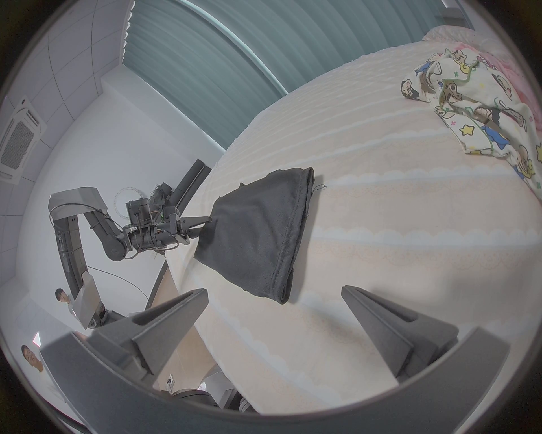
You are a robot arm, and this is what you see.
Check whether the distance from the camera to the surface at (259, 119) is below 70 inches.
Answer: Yep
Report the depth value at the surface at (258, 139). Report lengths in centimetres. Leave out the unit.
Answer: 62.9
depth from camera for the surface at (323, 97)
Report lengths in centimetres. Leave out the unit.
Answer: 42.7
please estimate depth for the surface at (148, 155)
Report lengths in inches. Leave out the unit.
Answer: 70.6
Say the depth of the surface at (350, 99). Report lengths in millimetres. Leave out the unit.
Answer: 301
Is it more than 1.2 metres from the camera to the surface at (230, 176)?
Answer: Nope
